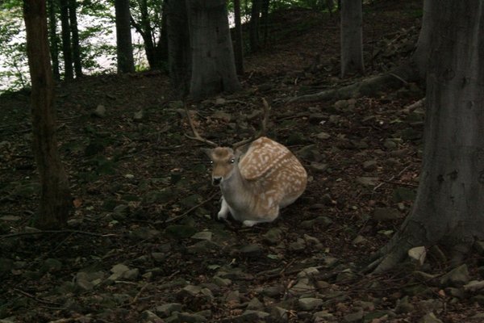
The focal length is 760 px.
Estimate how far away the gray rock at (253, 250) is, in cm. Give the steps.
Edges: (239, 251), (263, 248)
Physical span ≈ 21.0 cm
Apparent span = √((263 - 239)² + (251 - 248)²) = 24 px
Depth = focal length · physical span / apparent span = 760 · 21.0 / 24 = 665.0 cm
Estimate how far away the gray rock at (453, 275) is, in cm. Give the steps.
Edges: (441, 284), (468, 270)
Physical span ≈ 20.7 cm
Apparent span = √((468 - 441)² + (284 - 270)²) = 30 px
Depth = focal length · physical span / apparent span = 760 · 20.7 / 30 = 524.4 cm
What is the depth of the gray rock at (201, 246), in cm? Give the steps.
Edges: (186, 247), (220, 246)
Physical span ≈ 30.3 cm
Apparent span = √((220 - 186)² + (247 - 246)²) = 34 px
Depth = focal length · physical span / apparent span = 760 · 30.3 / 34 = 677.3 cm
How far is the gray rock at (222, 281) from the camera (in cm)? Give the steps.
Edges: (212, 279), (231, 283)
Physical span ≈ 15.0 cm
Apparent span = √((231 - 212)² + (283 - 279)²) = 19 px
Depth = focal length · physical span / apparent span = 760 · 15.0 / 19 = 600.0 cm
